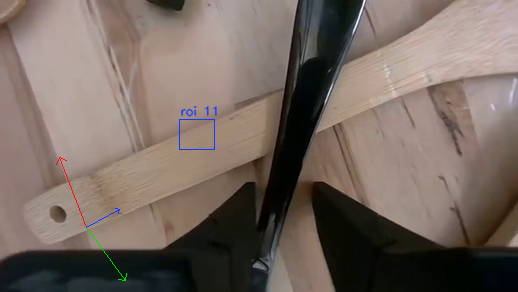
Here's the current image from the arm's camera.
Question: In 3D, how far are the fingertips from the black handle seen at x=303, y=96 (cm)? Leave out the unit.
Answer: 4.1

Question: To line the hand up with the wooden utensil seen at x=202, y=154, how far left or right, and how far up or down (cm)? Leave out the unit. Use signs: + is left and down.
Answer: (3.5, -1.5)

